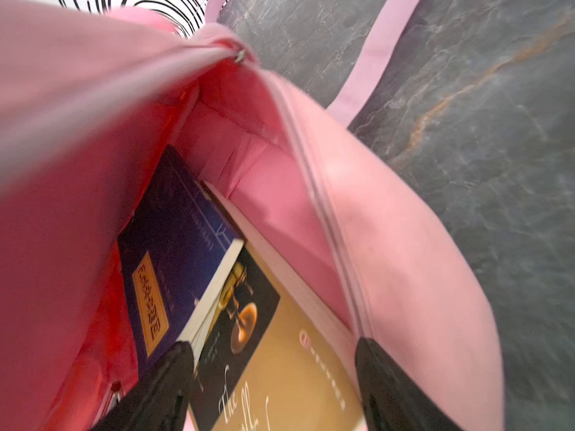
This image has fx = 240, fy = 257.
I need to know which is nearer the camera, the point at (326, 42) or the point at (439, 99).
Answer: the point at (439, 99)
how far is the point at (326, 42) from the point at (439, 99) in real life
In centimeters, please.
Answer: about 11.9 centimetres
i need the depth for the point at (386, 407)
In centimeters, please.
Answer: about 7.3 centimetres
